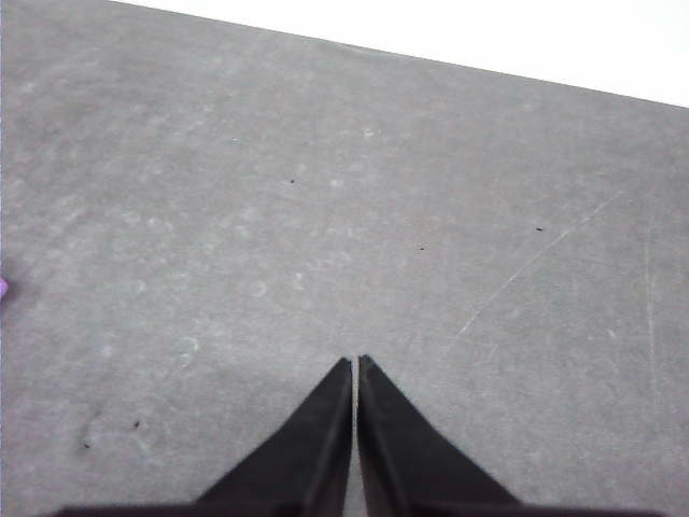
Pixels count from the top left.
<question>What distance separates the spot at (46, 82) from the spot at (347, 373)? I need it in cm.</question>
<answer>approximately 54.0 cm</answer>
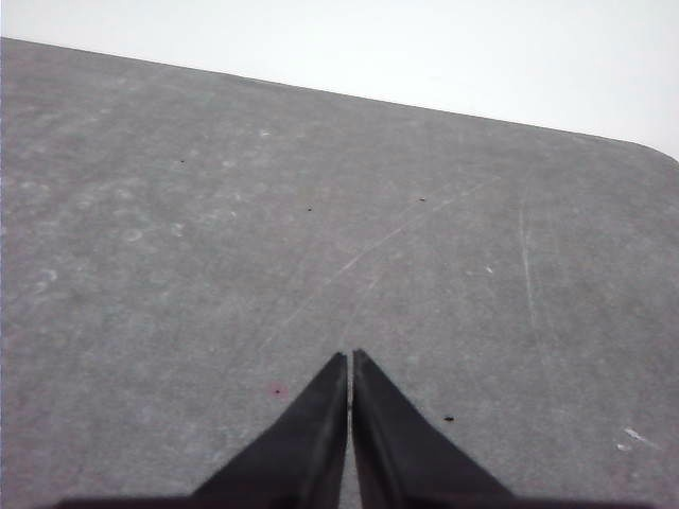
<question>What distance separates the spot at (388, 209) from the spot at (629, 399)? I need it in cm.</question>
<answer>approximately 23.1 cm</answer>
